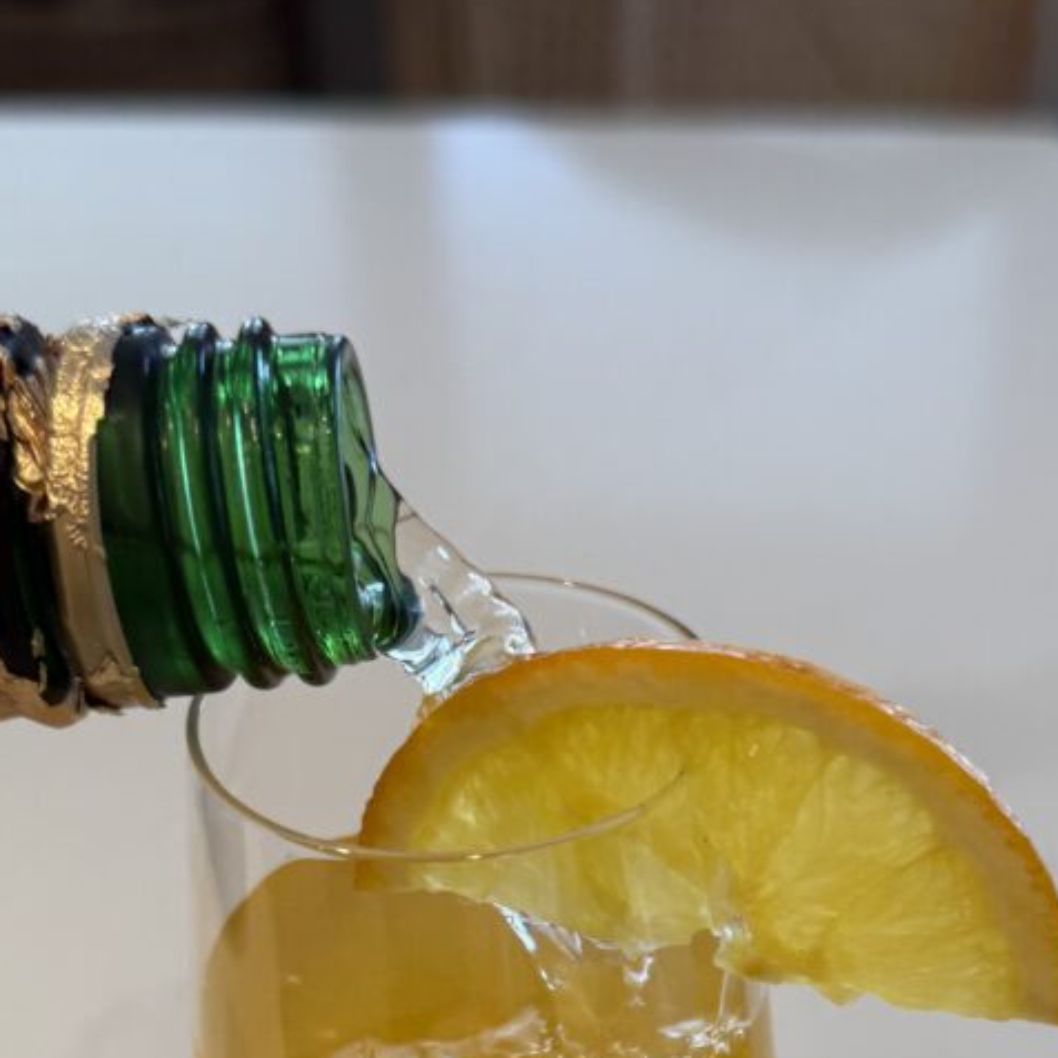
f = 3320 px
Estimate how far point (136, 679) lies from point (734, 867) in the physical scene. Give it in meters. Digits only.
0.05

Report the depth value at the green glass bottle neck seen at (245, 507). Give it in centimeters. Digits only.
26

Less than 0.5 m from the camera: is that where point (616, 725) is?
Yes

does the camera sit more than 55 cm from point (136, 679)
No

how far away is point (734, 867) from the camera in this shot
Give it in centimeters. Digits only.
28

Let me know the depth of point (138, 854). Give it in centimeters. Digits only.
46

